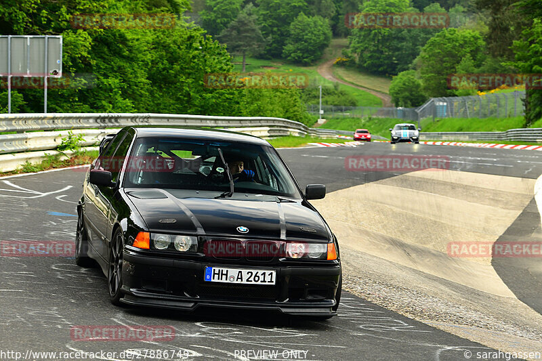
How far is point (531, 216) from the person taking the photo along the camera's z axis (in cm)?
1527

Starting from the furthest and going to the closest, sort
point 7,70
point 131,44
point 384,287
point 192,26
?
point 192,26 > point 131,44 > point 7,70 > point 384,287

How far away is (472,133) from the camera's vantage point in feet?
194

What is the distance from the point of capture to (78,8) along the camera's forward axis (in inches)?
1359

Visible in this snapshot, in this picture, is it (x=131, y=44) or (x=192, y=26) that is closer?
(x=131, y=44)

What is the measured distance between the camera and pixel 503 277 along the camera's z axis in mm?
11227

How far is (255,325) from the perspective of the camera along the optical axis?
5.82 metres

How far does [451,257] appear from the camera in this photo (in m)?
12.4

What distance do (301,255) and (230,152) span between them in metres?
1.72

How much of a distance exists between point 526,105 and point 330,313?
52.6 meters

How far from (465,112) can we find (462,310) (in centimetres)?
6788

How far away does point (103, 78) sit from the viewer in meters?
37.8

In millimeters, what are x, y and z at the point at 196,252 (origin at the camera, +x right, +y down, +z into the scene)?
(-546, 524, 5633)

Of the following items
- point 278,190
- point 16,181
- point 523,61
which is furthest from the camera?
point 523,61

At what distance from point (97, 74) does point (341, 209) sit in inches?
1014

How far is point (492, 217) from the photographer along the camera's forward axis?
1538cm

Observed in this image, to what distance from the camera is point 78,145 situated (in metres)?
18.9

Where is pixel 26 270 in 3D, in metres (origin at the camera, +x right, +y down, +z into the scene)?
(-2.27, 0.84, 7.17)

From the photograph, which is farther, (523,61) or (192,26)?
(192,26)

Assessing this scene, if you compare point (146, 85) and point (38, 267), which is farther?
point (146, 85)

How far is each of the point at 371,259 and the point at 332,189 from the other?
6364 mm

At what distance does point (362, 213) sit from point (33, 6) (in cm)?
2319

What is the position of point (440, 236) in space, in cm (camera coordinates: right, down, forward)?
(297, 99, 1355)
